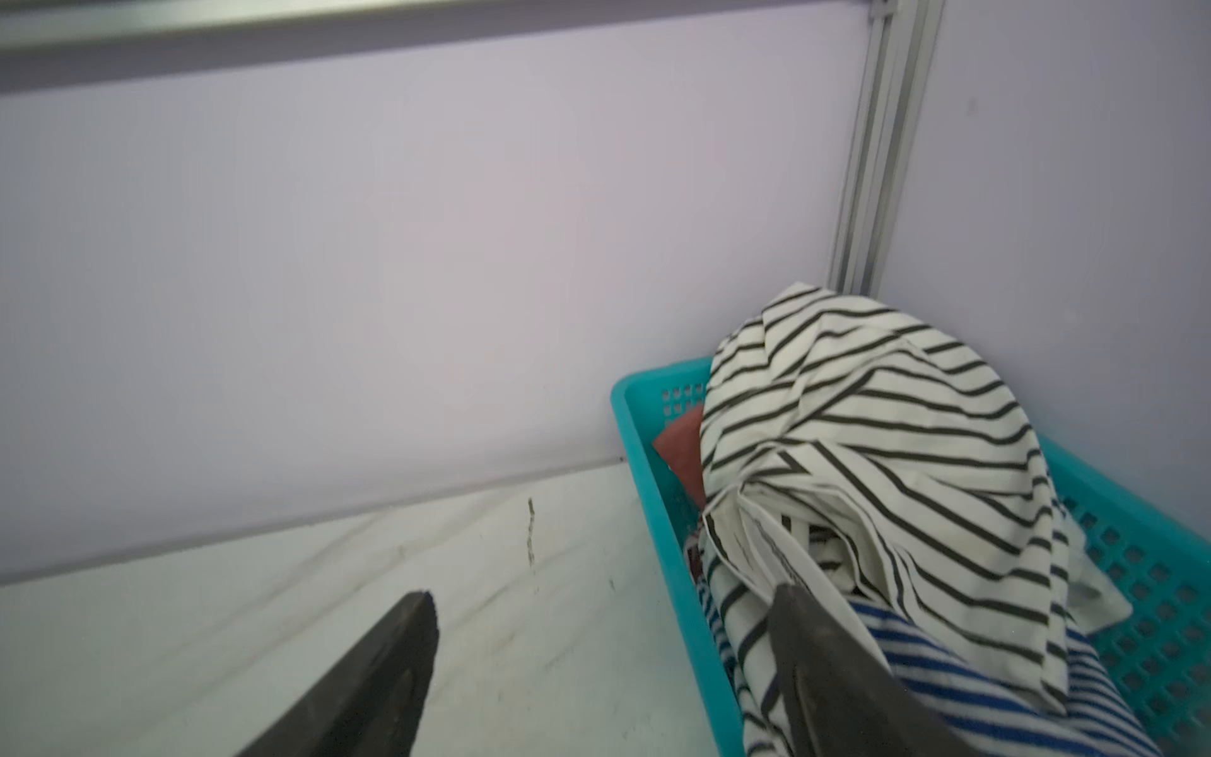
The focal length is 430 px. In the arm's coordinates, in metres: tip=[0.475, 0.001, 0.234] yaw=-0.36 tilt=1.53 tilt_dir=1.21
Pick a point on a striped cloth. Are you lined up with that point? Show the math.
Striped cloth: at (880, 490)
Where the gripper would land if lowered straight down: below the picture
Offset right in the picture ≈ 0.167 m
Offset up in the picture ≈ 0.138 m
Picture right, in the arm's axes = (cos(yaw), sin(yaw)) = (cos(-0.36), sin(-0.36)) = (0.936, -0.352)
Picture up, in the arm's axes = (-sin(yaw), cos(yaw)) = (0.352, 0.936)
Move = offset right × picture right + offset up × picture up = 0.167 × (0.936, -0.352) + 0.138 × (0.352, 0.936) = (0.205, 0.070) m
New position = tip + move = (0.475, 0.001) + (0.205, 0.070) = (0.680, 0.071) m
Length of the move = √(0.205² + 0.070²) = 0.217 m
Lined up (within 0.02 m)? 0.217 ≥ 0.02, so no
